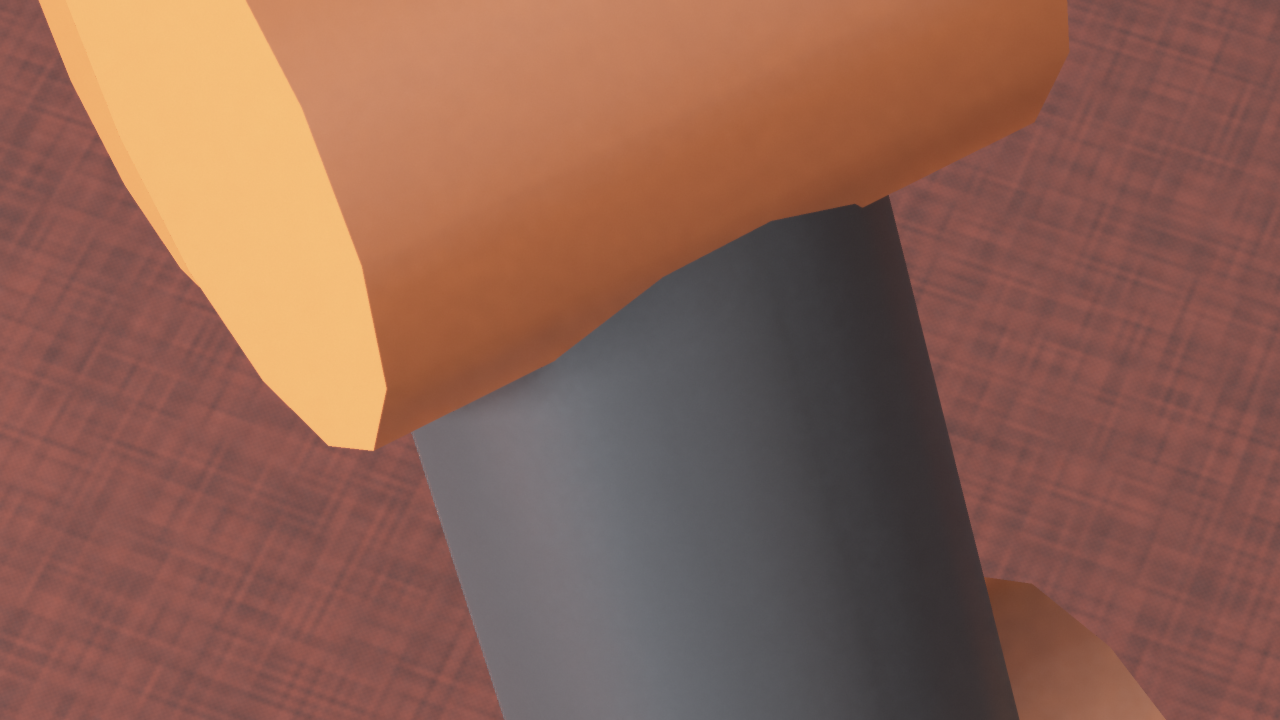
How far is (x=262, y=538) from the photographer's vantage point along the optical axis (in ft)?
2.873

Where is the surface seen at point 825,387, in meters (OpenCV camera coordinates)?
(0.023, 0.003, 0.546)

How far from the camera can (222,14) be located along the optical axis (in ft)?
1.641

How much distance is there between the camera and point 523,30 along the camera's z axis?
497 millimetres

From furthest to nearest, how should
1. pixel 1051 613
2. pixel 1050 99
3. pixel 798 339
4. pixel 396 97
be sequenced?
1. pixel 1050 99
2. pixel 1051 613
3. pixel 798 339
4. pixel 396 97

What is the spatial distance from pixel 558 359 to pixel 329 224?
0.151 feet

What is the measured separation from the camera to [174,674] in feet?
2.815

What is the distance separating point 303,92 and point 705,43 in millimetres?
49

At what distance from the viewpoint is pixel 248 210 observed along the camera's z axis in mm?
529

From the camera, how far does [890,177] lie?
0.543 metres

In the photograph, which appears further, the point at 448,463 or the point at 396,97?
the point at 448,463

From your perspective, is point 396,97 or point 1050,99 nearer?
point 396,97

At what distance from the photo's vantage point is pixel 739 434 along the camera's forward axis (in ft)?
1.779

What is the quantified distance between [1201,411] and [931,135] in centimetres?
36.8

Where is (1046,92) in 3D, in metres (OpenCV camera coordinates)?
(0.050, -0.033, 0.547)

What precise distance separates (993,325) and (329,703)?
16.0 centimetres

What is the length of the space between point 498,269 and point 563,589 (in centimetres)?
6.3

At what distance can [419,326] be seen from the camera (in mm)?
506

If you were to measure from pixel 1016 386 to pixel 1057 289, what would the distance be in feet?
0.085

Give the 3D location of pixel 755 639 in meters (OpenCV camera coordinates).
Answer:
(0.015, 0.035, 0.556)

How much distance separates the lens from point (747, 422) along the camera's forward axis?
542 millimetres

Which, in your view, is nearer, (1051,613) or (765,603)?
(765,603)

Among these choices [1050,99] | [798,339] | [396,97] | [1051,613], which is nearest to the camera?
[396,97]
